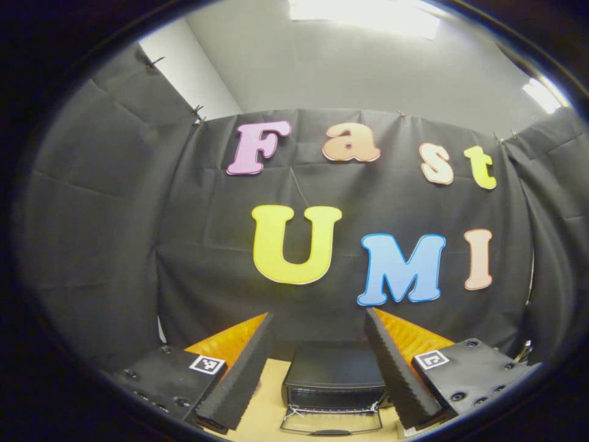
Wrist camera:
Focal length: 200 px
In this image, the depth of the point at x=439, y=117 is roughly 166 cm.
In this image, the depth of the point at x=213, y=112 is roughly 183 cm.
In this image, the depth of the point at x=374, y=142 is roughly 80 cm.
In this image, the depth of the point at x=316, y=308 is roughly 67 cm.
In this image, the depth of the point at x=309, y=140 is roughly 86 cm.
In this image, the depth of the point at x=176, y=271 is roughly 76 cm.
